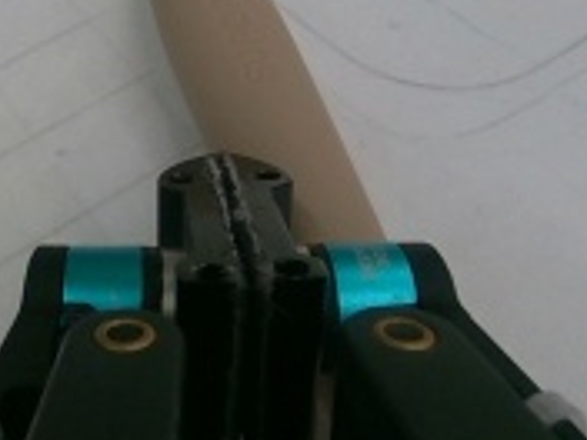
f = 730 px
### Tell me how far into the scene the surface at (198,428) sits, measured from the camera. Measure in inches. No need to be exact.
3 inches.

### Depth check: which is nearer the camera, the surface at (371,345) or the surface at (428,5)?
The surface at (371,345).

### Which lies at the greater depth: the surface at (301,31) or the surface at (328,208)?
The surface at (301,31).

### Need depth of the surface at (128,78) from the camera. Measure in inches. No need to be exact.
5 inches.

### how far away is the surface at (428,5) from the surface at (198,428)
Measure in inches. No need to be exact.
4 inches.

